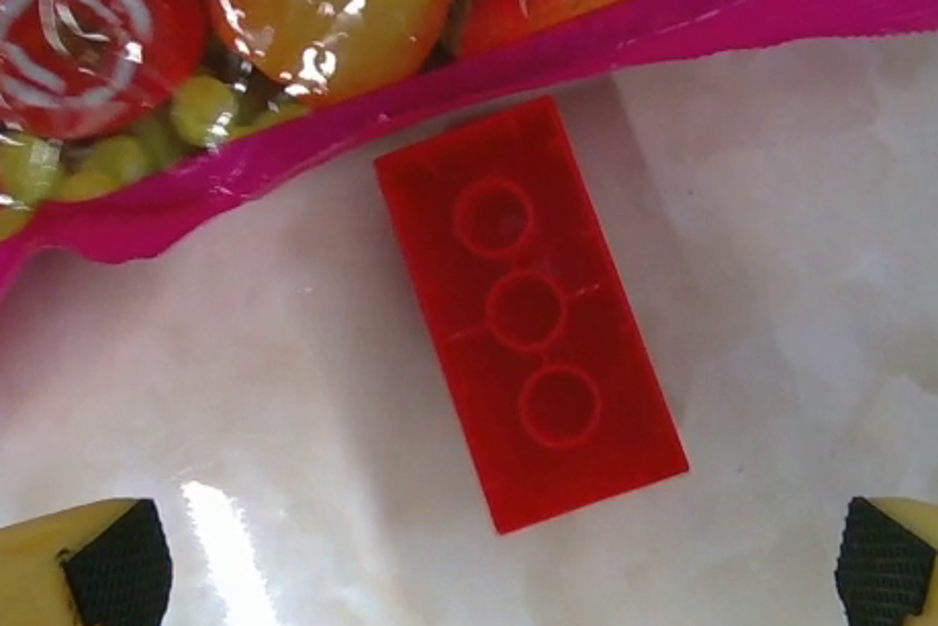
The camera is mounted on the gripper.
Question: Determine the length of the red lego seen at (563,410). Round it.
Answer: 6 cm

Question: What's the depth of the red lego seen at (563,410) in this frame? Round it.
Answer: 13 cm

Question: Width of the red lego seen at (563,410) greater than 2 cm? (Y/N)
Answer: Y

